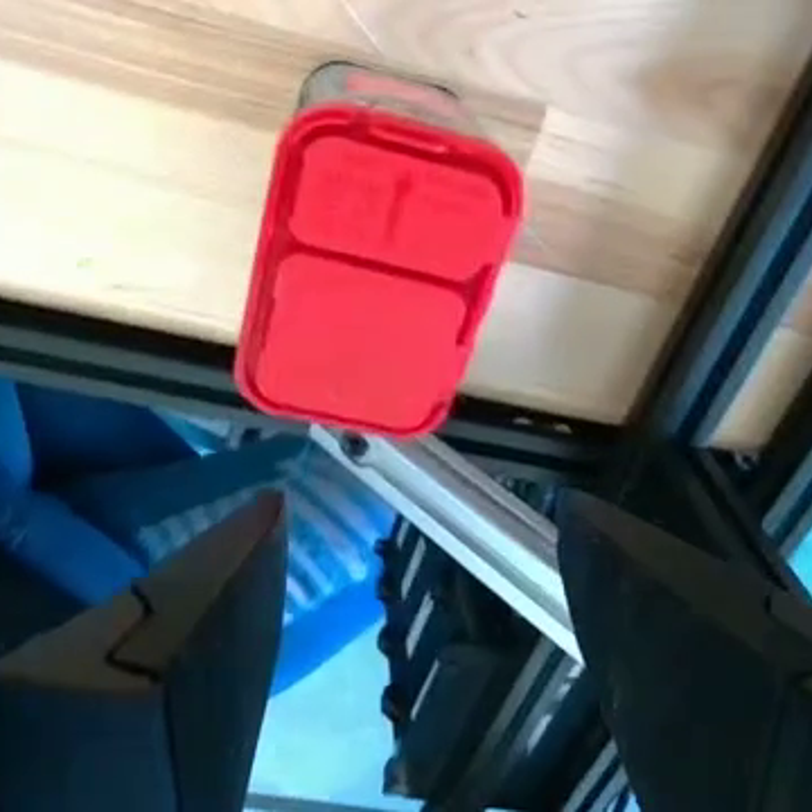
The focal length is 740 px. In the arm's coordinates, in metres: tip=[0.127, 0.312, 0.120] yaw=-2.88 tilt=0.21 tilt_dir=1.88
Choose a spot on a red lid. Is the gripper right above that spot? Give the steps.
Red lid: pixel (393, 204)
Going straight down, the gripper lands at: (410, 356)
Gap right in the image ≈ -0.005 m
Gap up in the image ≈ 0.032 m
Image right, in the arm's axes = (cos(yaw), sin(yaw)) = (cos(-2.88), sin(-2.88)) = (-0.966, -0.259)
Image up, in the arm's axes = (-sin(yaw), cos(yaw)) = (0.259, -0.966)
Move = gap right × image right + gap up × image up = -0.005 × (-0.966, -0.259) + 0.032 × (0.259, -0.966) = (0.013, -0.030) m
Goal = tip + move = (0.127, 0.312) + (0.013, -0.030) = (0.140, 0.282) m
Length of the move = √(0.013² + (-0.030)²) = 0.033 m
Lined up (within 0.02 m)? 0.033 ≥ 0.02, so no
